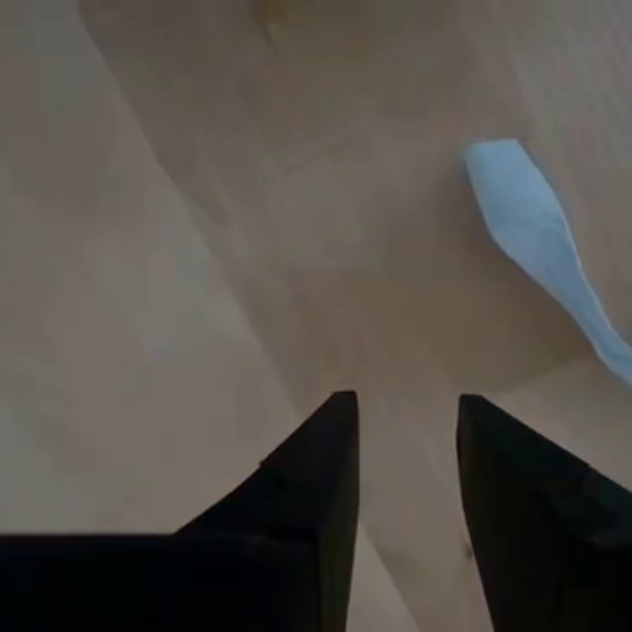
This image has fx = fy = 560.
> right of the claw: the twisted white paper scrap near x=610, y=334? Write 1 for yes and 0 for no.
1
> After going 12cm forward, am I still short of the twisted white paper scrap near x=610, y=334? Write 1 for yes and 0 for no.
0
